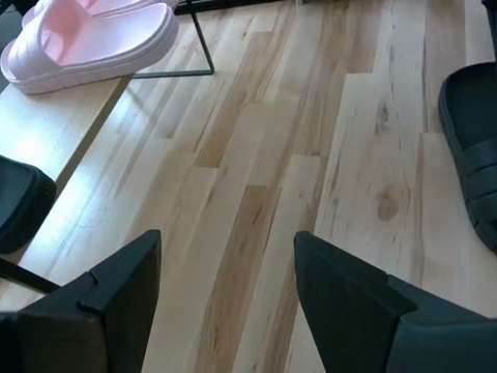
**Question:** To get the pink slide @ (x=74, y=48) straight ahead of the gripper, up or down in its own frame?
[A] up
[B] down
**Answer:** A

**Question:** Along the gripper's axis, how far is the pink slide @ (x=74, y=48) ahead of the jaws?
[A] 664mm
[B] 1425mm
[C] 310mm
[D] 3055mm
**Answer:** C

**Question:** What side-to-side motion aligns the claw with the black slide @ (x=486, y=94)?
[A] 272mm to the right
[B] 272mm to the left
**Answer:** A

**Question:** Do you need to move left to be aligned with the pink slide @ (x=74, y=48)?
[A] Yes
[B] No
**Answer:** A

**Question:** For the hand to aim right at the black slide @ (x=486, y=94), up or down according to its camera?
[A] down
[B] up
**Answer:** B

